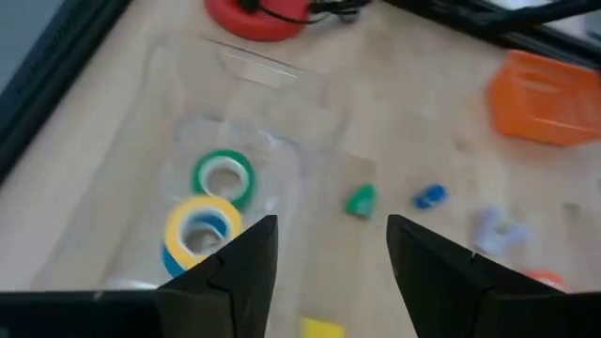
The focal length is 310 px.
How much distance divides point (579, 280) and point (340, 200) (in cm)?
31.8

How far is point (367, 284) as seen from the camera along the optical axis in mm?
312

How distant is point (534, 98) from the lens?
1.495ft

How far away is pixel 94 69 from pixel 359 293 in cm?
37.0

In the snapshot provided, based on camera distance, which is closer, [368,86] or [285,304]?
[285,304]

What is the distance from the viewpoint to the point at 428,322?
0.257ft

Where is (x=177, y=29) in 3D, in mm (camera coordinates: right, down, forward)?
(-155, -175, 371)

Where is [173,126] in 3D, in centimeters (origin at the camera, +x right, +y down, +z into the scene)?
(-14.0, -4.9, 32.7)

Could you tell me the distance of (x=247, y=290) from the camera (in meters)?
0.069

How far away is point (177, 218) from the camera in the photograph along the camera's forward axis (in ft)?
0.799

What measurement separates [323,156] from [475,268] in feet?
0.953

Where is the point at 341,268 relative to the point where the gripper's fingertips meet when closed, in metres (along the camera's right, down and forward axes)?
(0.029, 0.081, 0.203)

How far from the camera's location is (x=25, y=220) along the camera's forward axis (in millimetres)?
265

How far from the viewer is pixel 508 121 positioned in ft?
1.359

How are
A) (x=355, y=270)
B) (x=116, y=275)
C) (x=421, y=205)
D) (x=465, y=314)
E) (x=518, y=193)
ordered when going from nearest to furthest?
(x=465, y=314), (x=116, y=275), (x=355, y=270), (x=421, y=205), (x=518, y=193)

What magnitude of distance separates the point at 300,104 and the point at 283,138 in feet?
0.172

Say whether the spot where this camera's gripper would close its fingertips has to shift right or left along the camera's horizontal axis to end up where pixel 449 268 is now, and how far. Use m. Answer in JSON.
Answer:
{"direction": "right", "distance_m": 0.023}

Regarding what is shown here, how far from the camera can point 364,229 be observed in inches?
13.12

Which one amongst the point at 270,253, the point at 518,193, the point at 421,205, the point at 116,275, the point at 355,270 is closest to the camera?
the point at 270,253

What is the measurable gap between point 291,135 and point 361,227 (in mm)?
131

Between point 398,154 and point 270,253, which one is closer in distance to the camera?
point 270,253

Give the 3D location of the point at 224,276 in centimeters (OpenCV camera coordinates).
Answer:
(-1.6, 2.2, 6.4)

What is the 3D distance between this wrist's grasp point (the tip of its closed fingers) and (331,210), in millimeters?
225

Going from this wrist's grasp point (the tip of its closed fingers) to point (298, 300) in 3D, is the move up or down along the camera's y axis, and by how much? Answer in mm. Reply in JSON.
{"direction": "down", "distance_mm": 105}

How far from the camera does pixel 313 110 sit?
374 mm

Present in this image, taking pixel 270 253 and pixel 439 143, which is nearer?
pixel 270 253

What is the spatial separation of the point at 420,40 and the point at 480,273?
477 millimetres
